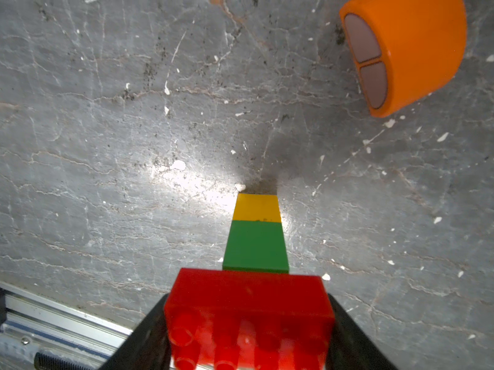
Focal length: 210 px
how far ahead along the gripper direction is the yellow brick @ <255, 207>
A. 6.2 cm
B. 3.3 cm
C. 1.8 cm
A.
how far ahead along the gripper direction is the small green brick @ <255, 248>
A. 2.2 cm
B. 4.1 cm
A.
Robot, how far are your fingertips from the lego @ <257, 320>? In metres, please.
0.019 m
